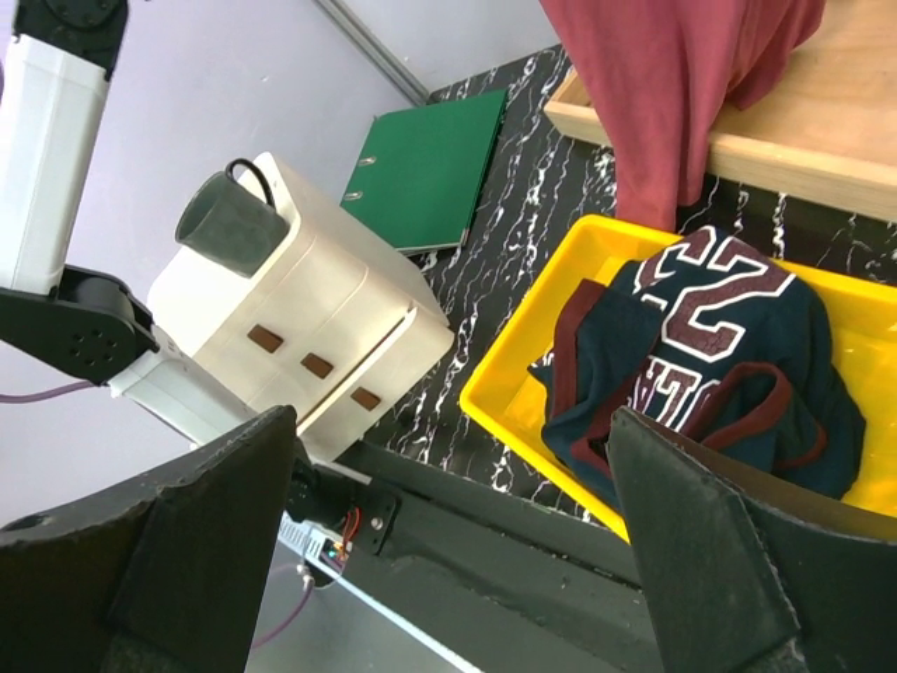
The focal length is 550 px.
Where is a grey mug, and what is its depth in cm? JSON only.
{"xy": [226, 223], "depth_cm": 56.1}
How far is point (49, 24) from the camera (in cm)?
34.8
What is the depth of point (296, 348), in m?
0.660
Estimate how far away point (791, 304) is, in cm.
38.4
